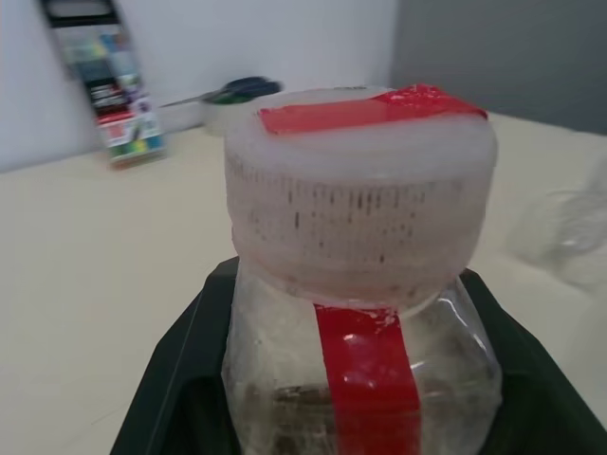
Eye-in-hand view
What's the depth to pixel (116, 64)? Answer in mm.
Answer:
438
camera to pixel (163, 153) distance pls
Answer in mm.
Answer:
488
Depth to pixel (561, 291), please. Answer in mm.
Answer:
262
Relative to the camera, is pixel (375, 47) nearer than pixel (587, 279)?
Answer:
No.
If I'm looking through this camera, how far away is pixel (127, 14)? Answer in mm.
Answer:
473
